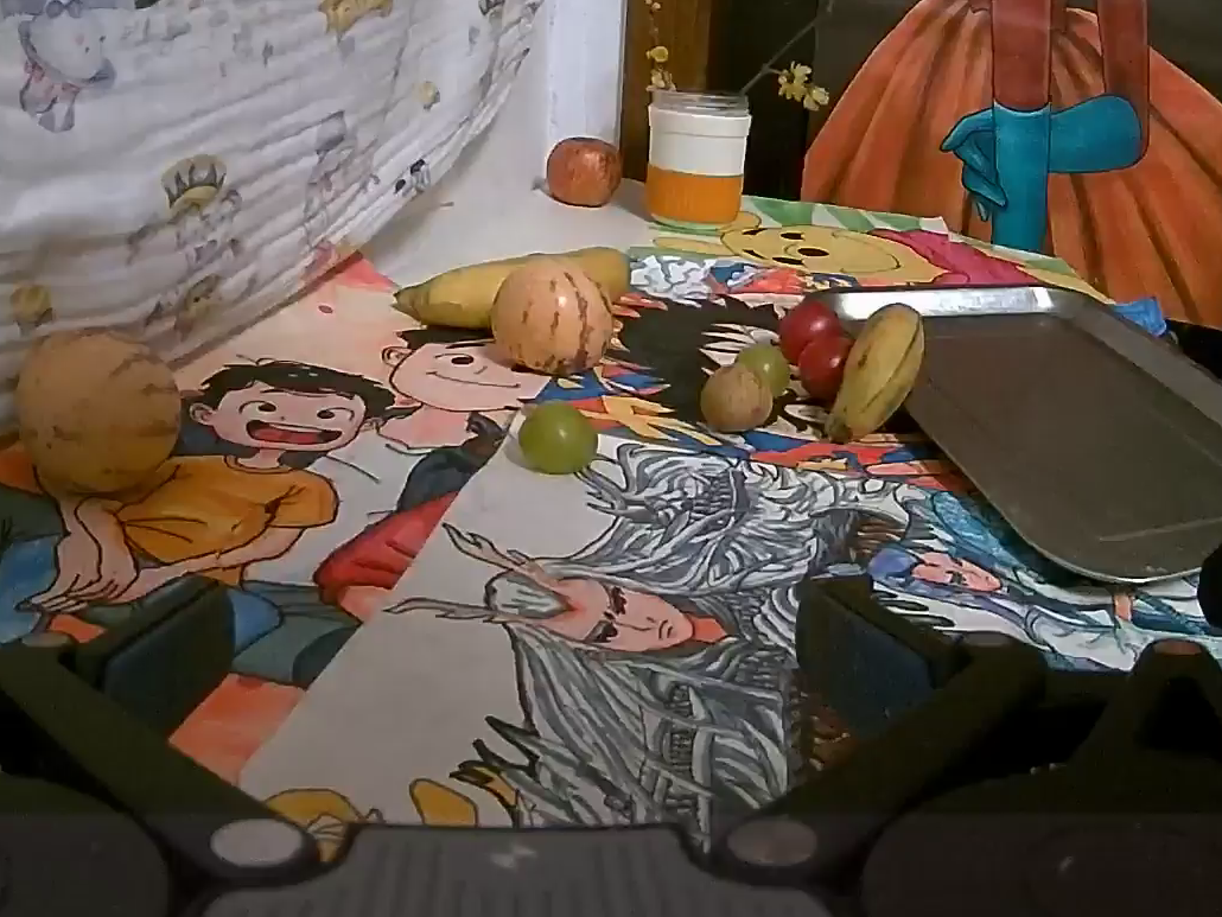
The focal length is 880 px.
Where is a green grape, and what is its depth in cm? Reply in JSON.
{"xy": [555, 438], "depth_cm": 29.6}
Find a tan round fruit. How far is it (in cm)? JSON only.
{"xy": [101, 411], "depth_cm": 23.6}
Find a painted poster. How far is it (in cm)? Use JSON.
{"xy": [1050, 19], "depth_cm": 79.8}
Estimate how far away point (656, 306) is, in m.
0.489
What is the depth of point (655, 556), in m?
0.250
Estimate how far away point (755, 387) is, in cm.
32.9
